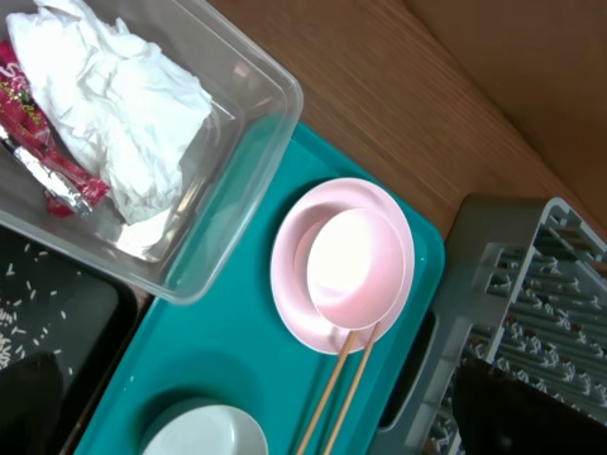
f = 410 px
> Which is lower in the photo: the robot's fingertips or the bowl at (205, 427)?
The bowl at (205, 427)
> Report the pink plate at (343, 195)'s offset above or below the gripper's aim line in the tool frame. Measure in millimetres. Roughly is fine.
Down: 87 mm
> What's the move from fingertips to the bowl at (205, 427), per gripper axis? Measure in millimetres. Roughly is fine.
Left: 51 mm, down: 267 mm and forward: 193 mm
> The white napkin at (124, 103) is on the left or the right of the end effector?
Left
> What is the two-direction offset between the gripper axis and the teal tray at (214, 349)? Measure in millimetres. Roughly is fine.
Left: 44 mm and down: 207 mm
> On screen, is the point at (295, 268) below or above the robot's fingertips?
Above
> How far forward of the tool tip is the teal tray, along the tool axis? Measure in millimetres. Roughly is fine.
234 mm
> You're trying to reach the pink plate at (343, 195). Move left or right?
Right
